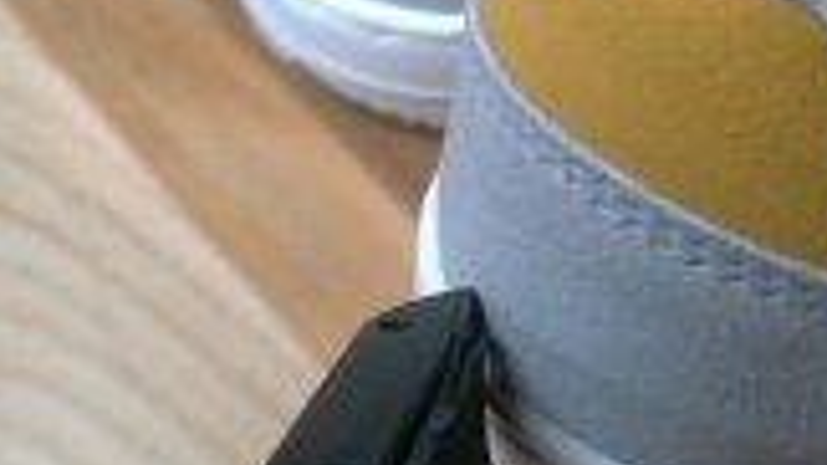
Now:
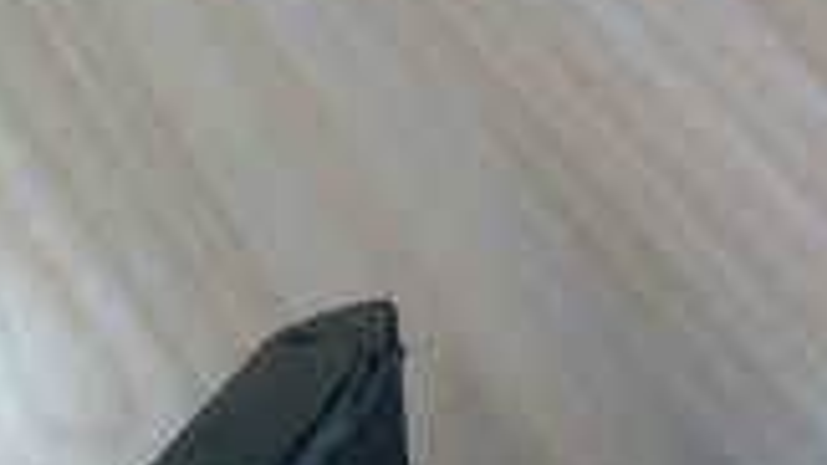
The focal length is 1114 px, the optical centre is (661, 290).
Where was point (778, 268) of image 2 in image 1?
out of view
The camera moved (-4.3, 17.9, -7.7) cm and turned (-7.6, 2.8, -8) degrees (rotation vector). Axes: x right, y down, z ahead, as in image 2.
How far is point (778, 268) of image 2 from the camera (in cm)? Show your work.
In image 1: out of view, so can't triangulate
Depth by eye ≈ 14.3 cm
